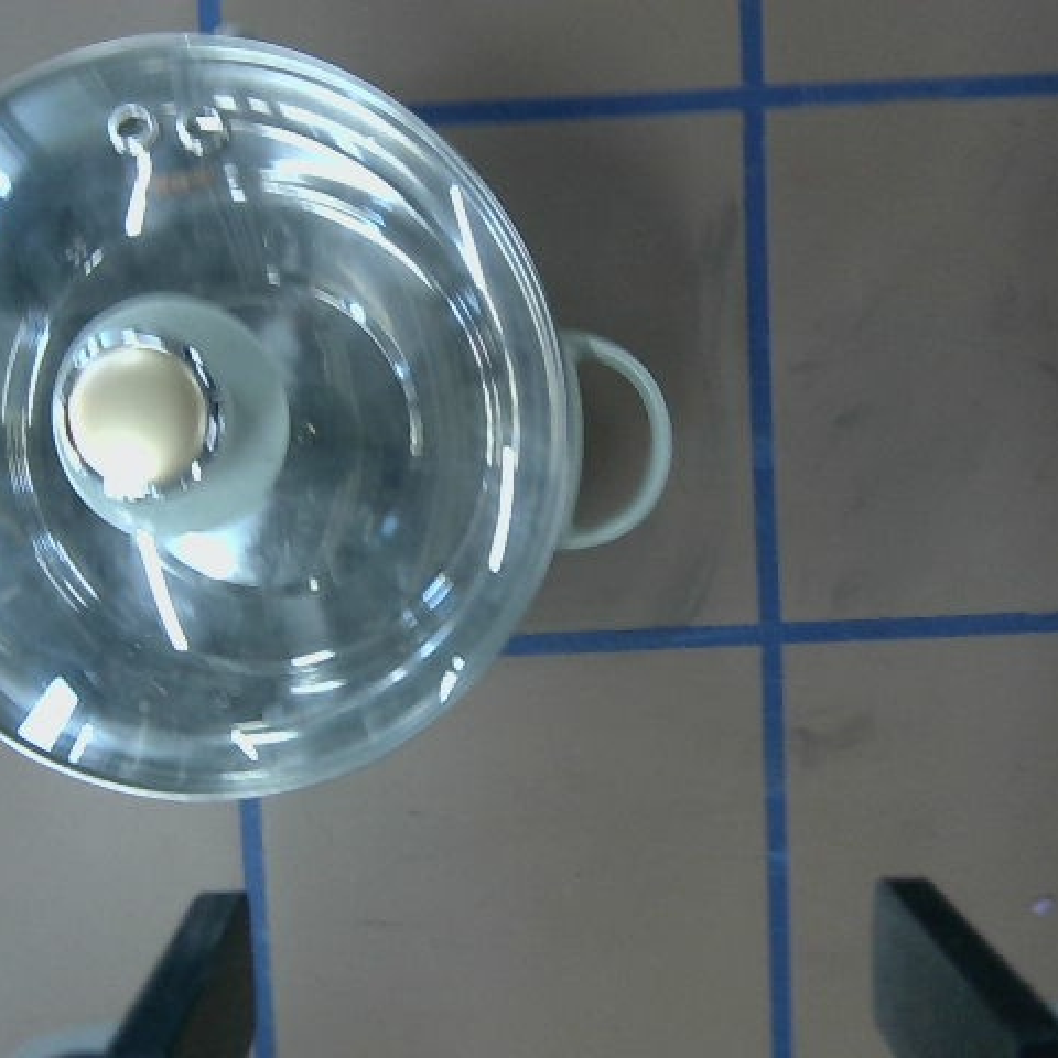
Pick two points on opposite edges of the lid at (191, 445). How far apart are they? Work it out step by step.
Actual span ~ 25.6 cm
Endpoints: (59, 766), (345, 74)
Span in the image = sqrt((345 - 59)**2 + (766 - 74)**2) = 749 px
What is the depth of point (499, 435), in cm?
38.3
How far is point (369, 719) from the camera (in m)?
0.373
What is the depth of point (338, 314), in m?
0.422
